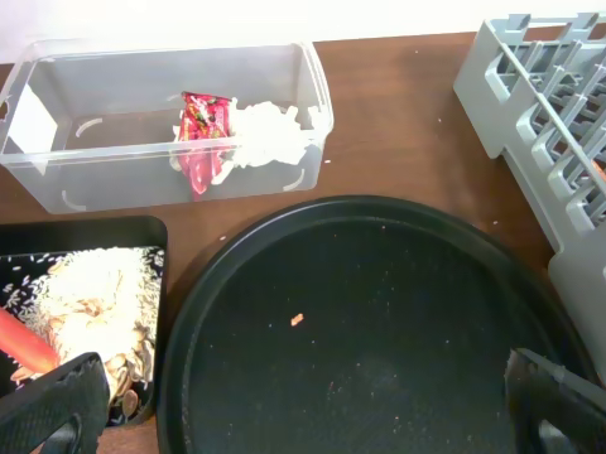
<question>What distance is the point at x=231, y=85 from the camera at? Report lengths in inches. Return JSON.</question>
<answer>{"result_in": 20.8}</answer>
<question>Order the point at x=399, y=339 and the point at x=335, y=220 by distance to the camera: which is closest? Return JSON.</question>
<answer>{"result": "point at x=399, y=339"}</answer>
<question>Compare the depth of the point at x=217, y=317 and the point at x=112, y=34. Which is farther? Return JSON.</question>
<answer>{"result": "point at x=112, y=34"}</answer>
